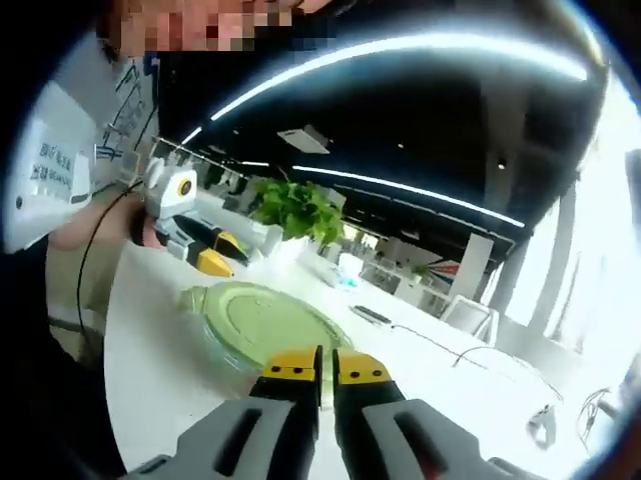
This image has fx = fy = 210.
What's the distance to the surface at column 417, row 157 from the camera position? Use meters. about 3.09 meters
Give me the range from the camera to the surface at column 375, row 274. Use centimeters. about 425 centimeters
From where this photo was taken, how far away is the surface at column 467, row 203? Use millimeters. about 3449 millimeters
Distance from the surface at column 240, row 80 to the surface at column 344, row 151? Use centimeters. about 249 centimeters
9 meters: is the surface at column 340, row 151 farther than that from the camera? no
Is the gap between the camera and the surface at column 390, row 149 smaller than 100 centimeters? no
